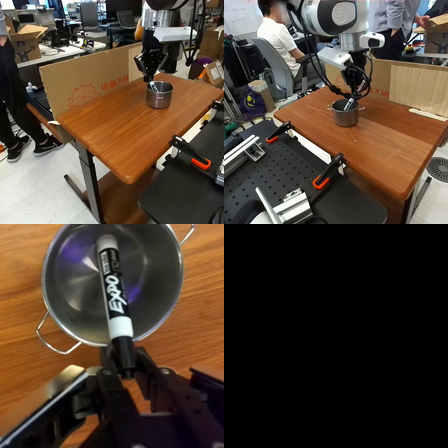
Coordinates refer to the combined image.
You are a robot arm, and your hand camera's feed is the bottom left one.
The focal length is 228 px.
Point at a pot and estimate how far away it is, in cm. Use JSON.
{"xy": [163, 283], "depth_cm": 17.6}
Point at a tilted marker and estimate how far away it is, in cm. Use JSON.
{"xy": [115, 294], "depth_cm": 16.4}
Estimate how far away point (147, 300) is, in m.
0.197
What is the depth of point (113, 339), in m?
0.157
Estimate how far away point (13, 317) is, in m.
0.221
